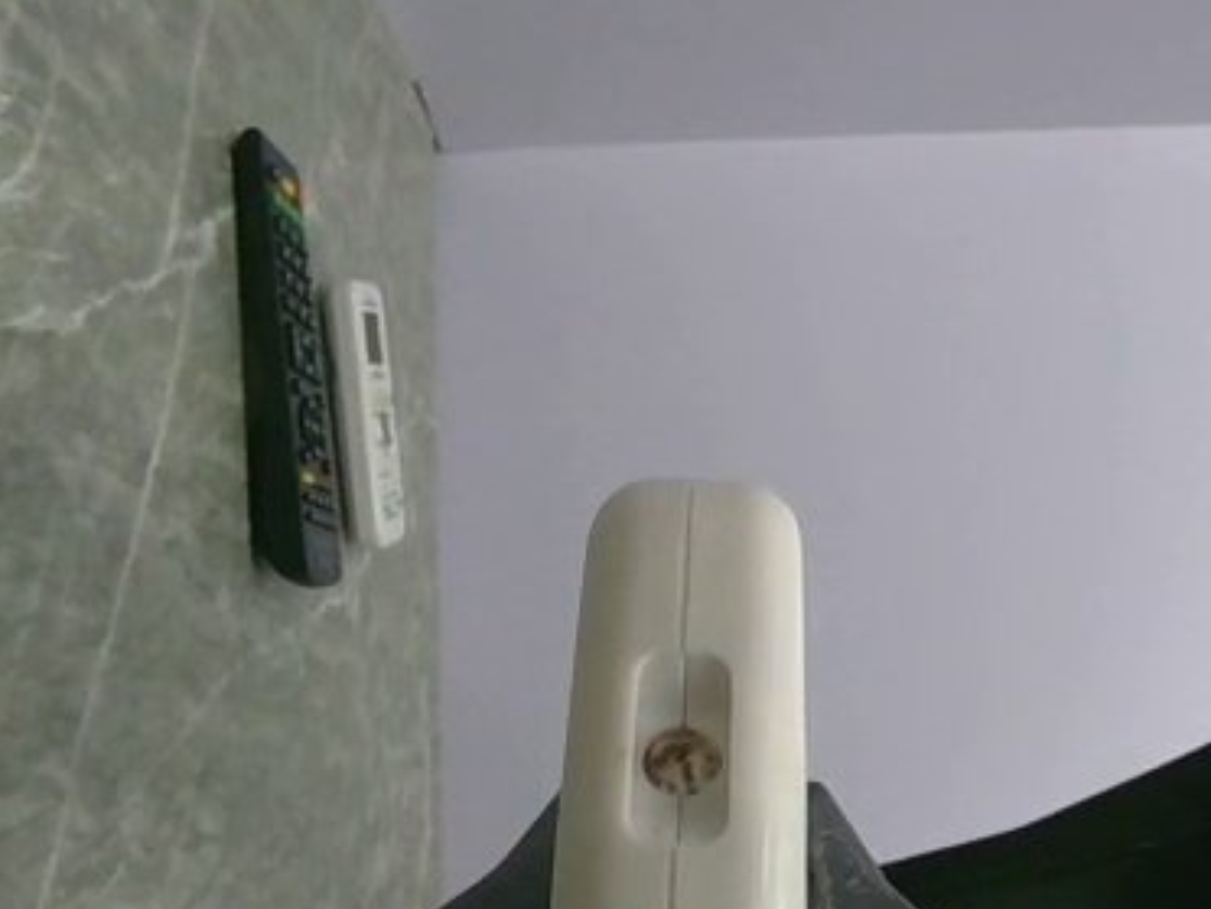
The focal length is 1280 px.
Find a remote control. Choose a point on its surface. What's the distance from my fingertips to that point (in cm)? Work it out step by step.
Where the fingertips would meet: pixel (713, 798), depth ≈ 14.9 cm
Remote control: pixel (294, 483), depth ≈ 51.0 cm
Forward = object depth - fingertip depth = 51.0 - 14.9 = 36.1 cm
Right of the fingertips ≈ -18.2 cm
Down from the fingertips ≈ -8.3 cm
Total distance = √(forward² + right² + down²) = √(36.1² + (-18.2)² + (-8.3)²) = 41.3 cm
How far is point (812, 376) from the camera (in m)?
0.914
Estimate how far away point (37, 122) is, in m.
0.367
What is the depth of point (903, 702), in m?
0.875
